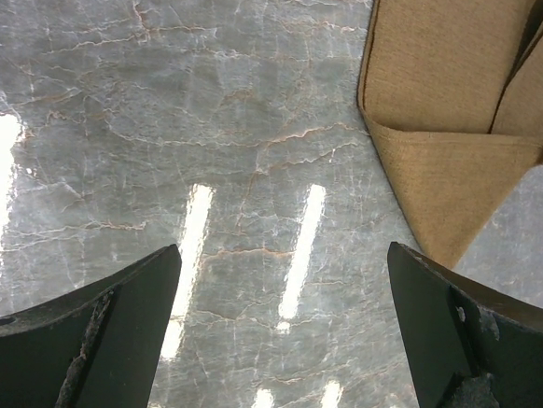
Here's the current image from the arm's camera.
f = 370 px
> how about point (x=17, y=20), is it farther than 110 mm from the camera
Yes.
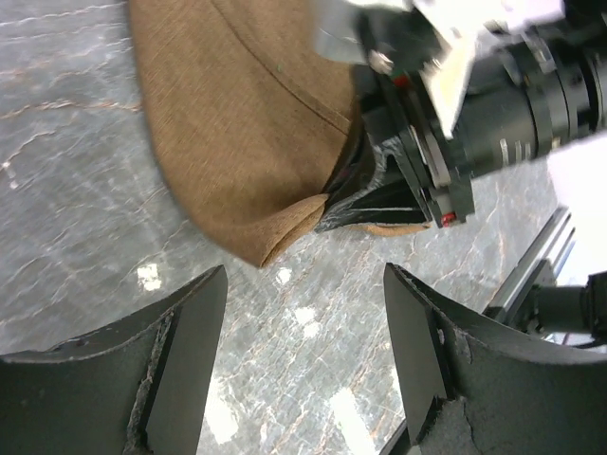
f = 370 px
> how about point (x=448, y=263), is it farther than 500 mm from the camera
No.
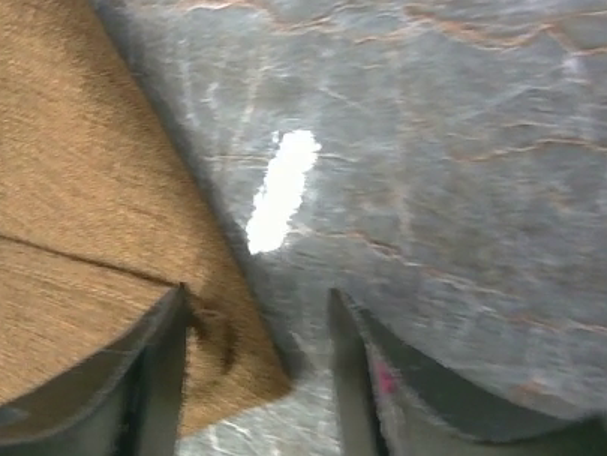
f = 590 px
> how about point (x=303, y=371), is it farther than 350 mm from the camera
No.
